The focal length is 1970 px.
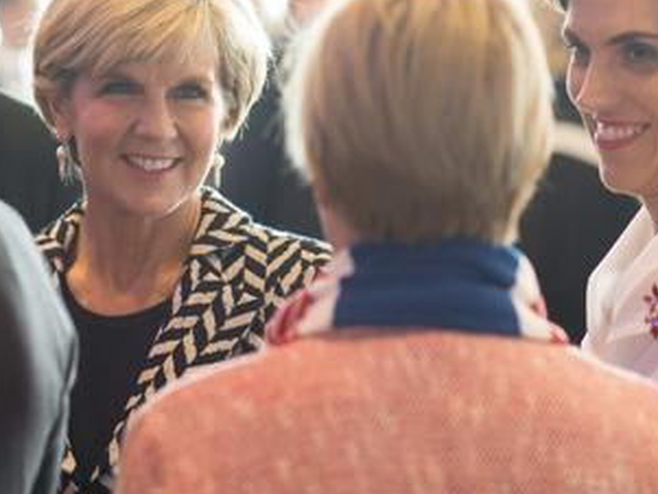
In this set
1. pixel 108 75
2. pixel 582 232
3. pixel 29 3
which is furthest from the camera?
pixel 29 3

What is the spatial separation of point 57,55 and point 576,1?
0.71 meters

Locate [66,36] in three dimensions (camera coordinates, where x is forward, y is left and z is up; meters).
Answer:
(2.64, 0.35, 0.28)

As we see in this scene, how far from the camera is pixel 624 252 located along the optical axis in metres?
2.50

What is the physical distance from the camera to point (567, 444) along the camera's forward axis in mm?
1543

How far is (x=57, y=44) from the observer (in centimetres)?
265

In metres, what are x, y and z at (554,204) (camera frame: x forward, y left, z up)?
(3.98, -0.45, 0.09)

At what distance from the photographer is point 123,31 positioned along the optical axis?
2608mm

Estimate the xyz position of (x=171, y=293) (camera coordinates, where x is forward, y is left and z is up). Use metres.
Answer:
(2.60, 0.21, -0.06)

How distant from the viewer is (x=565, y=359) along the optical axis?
1591mm

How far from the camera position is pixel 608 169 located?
2396mm

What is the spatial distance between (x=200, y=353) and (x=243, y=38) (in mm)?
477

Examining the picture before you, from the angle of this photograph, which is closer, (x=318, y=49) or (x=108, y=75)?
(x=318, y=49)

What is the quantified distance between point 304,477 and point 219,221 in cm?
119

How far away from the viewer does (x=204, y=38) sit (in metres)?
2.65

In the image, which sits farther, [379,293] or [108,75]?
[108,75]

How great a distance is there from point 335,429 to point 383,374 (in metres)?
0.06

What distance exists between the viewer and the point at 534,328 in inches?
62.7

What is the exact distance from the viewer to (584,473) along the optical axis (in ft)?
5.06

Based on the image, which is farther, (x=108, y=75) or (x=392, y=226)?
(x=108, y=75)

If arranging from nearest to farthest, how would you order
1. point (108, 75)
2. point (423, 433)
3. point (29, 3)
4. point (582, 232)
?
point (423, 433) → point (108, 75) → point (582, 232) → point (29, 3)

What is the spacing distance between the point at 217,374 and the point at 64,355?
1.22 ft

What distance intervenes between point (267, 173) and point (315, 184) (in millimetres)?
2795
